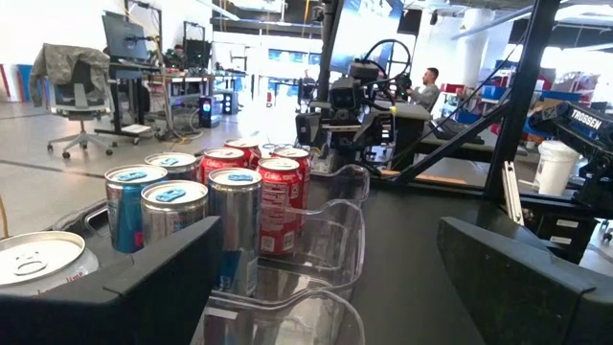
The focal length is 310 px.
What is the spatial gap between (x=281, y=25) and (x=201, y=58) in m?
1.13

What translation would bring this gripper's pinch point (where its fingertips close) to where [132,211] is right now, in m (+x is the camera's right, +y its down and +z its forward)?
(-0.166, 0.012, 0.162)

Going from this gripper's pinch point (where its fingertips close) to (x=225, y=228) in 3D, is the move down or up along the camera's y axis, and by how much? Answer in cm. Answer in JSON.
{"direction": "down", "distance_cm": 3.3}

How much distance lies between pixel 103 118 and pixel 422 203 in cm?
405.9

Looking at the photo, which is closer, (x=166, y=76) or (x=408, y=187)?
(x=408, y=187)

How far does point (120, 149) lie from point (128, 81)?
859 millimetres

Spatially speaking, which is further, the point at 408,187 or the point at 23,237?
the point at 408,187

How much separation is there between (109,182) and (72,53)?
11.479ft

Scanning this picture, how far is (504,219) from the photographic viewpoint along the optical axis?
2.046ft

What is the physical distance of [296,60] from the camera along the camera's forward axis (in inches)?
160.21

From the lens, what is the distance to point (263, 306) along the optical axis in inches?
8.37

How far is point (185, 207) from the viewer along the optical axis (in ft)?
0.81

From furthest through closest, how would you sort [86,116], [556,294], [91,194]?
[86,116], [91,194], [556,294]

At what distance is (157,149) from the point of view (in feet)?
11.06

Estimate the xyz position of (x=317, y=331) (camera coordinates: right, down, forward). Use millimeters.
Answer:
(8, 148, 296)

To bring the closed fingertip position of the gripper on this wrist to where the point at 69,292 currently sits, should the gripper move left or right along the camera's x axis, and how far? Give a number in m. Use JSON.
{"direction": "left", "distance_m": 0.055}

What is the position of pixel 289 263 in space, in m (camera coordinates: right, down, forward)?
(-0.025, 0.111, 0.398)

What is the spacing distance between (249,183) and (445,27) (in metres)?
3.84

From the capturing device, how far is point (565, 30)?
146.83 inches

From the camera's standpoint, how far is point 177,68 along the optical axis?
3.87 metres

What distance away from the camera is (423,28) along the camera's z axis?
3.51m

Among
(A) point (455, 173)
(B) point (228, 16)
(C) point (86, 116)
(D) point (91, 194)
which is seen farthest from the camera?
(B) point (228, 16)

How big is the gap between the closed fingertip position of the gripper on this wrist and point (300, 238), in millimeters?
337

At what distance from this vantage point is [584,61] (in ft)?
11.26

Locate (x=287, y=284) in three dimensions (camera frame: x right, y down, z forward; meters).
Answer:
(-0.025, 0.125, 0.360)

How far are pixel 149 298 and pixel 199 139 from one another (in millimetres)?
3810

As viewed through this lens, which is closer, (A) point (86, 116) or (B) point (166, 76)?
(A) point (86, 116)
